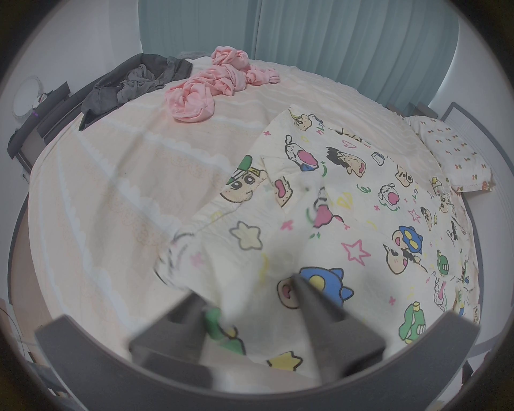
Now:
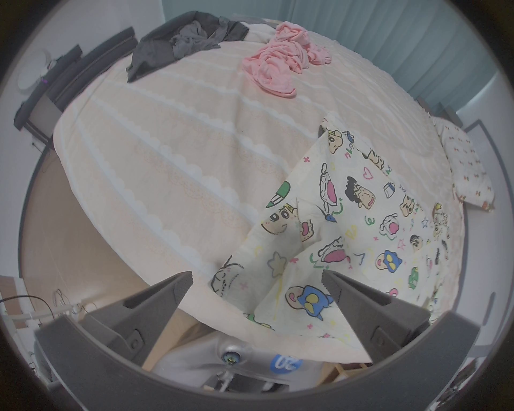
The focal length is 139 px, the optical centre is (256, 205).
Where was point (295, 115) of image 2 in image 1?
[196, 139]
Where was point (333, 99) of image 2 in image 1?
[260, 110]
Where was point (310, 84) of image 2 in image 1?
[238, 102]
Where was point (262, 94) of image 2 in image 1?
[170, 126]
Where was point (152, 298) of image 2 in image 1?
on the gripper
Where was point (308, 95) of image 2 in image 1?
[227, 113]
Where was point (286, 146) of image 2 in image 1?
[165, 182]
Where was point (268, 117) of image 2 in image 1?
[160, 149]
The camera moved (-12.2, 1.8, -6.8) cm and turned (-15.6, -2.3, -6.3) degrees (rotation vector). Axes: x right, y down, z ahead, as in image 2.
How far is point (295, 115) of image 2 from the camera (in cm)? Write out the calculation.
In image 1: (196, 139)
Lens distortion: too large to triangulate
Estimated depth ≈ 19.9 cm
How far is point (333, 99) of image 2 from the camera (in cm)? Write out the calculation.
In image 1: (260, 110)
Lens distortion: too large to triangulate
Estimated depth ≈ 21.4 cm
